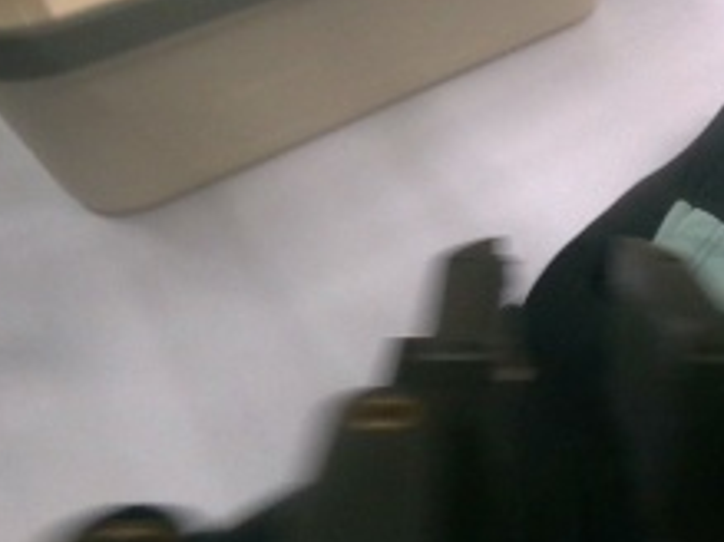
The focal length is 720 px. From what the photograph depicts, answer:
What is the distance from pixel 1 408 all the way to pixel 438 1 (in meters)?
0.202

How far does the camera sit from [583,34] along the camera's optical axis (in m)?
0.315

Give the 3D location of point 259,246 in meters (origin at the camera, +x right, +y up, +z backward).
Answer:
(-0.035, 0.009, -0.271)

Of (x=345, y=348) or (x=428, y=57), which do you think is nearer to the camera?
(x=345, y=348)

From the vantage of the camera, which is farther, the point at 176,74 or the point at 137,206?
the point at 137,206

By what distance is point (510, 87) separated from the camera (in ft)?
0.987

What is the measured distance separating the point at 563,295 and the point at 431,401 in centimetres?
17.5

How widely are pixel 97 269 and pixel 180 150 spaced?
52 mm

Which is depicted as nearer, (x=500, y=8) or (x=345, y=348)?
(x=345, y=348)

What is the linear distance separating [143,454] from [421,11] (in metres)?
0.179

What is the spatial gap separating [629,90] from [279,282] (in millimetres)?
166

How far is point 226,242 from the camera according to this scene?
273 mm

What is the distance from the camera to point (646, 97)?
289 millimetres

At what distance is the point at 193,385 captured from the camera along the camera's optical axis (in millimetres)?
244

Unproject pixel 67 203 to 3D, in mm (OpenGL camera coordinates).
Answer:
(-109, 26, -294)

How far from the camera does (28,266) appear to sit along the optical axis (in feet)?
0.917

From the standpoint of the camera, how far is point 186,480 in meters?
0.226

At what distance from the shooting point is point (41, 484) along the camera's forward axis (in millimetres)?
233

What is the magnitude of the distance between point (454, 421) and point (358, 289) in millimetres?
183

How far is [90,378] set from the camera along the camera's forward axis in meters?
0.250

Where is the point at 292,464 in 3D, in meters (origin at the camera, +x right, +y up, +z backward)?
(-0.020, -0.058, -0.224)
